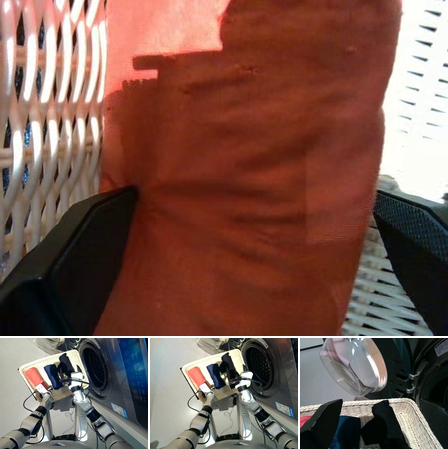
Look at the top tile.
Check whether the distance from the camera to point (147, 235) is below 6.1 centimeters.

no

How far does the camera sit from point (165, 241) (centimetres)? Tell me briefly.

Relative to the camera, point (165, 241) sits at a depth of 9.4 centimeters.

What's the distance to point (309, 193) from the camera position (centimetres)? Tell me briefly.

Seen from the camera, point (309, 193) lies at a depth of 8.2 centimeters.

How distant is point (147, 235) from point (309, 193) (centimetres)? Tell me briefly.

The actual distance between point (309, 193) and point (147, 235) is close to 5.6 centimeters.

